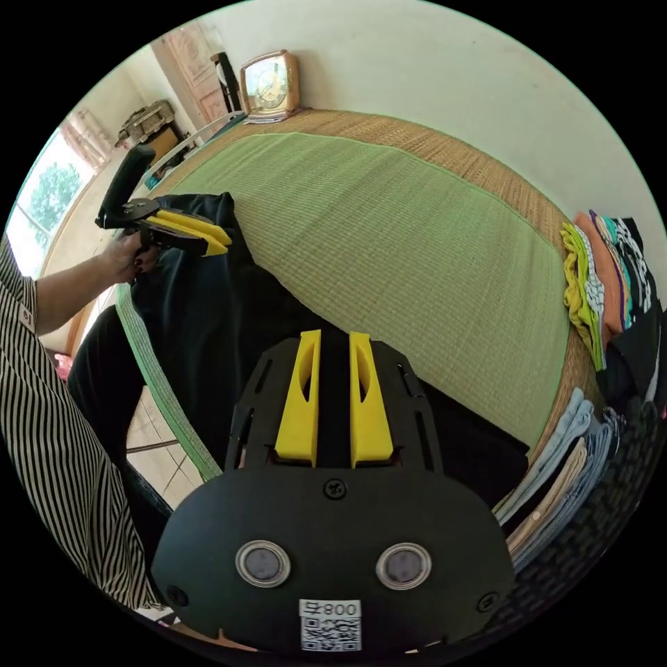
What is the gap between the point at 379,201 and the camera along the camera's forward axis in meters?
0.311

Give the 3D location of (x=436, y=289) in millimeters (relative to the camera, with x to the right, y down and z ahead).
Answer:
(141, -72, 258)

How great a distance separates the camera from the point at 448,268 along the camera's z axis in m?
0.264

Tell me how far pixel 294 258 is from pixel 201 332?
0.198 meters

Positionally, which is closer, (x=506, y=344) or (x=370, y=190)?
(x=506, y=344)

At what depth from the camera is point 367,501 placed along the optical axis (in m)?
0.042

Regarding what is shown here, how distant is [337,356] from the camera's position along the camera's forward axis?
0.243 meters

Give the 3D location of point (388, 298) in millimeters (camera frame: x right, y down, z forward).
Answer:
(69, -57, 263)

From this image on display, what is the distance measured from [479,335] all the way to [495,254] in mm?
167

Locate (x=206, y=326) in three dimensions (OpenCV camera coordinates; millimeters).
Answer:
(-220, -21, 281)

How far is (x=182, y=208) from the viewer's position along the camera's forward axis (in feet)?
1.153

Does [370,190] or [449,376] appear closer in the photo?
[449,376]

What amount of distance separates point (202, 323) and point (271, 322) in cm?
13.6

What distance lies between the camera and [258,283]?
28.2 centimetres

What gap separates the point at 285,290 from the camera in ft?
0.923

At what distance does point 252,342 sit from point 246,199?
360 mm

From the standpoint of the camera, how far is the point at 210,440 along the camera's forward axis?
23.5cm

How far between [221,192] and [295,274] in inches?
15.65

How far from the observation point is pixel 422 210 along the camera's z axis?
29.7 centimetres

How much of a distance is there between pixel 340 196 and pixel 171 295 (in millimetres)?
393
